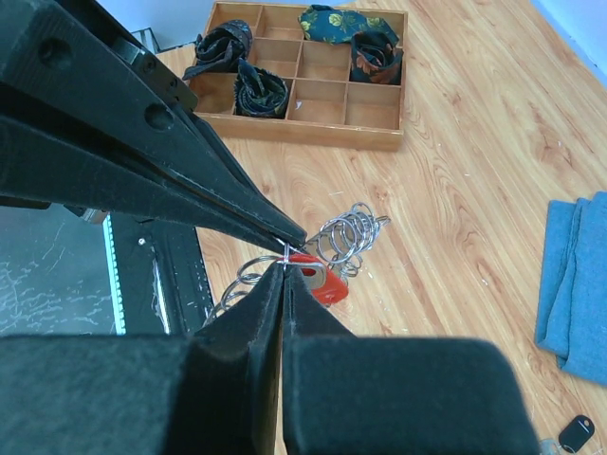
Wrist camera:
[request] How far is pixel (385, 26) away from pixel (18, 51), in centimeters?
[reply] About 65.1 centimeters.
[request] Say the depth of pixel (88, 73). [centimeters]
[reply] About 9.7 centimeters.
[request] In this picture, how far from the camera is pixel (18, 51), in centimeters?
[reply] Approximately 8.4 centimeters.
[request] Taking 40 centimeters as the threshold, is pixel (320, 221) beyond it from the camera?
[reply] Yes
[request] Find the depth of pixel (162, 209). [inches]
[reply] Looks like 5.1 inches.
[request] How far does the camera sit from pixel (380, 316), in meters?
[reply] Roughly 0.478 meters.
